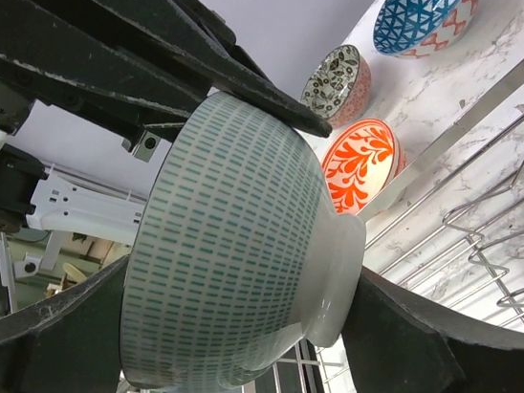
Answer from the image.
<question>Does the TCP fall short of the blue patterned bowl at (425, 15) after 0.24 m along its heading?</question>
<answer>Yep.</answer>
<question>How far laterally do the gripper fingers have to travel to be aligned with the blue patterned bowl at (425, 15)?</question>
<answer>22.0 cm right, approximately.</answer>
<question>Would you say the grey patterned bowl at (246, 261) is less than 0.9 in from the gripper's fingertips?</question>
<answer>Nope.</answer>
